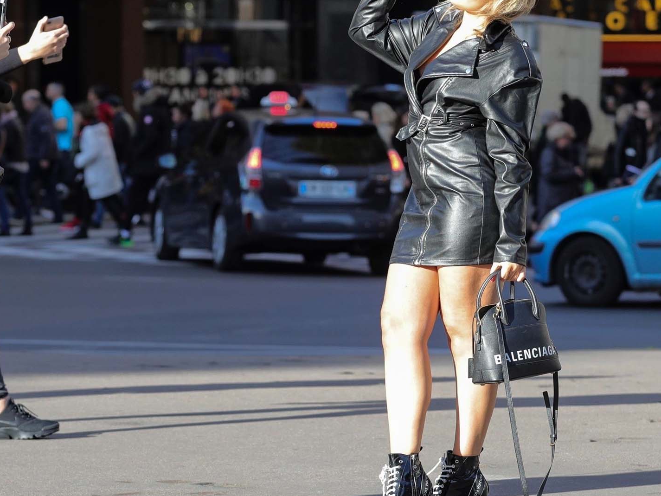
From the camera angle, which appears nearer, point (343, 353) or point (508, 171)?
point (508, 171)

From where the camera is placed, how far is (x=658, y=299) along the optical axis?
18.9 m

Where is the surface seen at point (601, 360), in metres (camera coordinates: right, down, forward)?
(1.48, 0.62, 12.47)

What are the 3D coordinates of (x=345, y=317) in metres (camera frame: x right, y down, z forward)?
(0.10, 0.48, 15.82)

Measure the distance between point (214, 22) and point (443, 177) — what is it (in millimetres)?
34846

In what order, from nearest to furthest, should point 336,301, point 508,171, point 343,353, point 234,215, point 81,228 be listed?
1. point 508,171
2. point 343,353
3. point 336,301
4. point 234,215
5. point 81,228

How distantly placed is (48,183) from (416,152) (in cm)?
2230

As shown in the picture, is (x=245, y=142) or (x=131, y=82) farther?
(x=131, y=82)

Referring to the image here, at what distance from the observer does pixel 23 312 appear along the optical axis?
1606cm

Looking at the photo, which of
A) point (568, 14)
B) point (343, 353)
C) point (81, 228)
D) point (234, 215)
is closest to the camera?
point (343, 353)

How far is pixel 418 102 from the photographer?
6.94 metres

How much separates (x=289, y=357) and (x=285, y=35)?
29.1 metres

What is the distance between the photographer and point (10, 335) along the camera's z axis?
14291 millimetres

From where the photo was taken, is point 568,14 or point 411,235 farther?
point 568,14

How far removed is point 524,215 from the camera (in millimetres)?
6814

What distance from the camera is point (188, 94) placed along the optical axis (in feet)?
134

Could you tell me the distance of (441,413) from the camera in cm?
1000

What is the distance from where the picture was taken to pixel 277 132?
20.7m

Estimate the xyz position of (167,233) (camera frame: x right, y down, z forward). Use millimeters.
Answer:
(-1599, -146, 22287)

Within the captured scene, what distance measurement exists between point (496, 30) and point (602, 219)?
427 inches

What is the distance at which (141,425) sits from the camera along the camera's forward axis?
372 inches

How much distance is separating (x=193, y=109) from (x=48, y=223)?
2910 mm

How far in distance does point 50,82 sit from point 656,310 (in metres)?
26.6
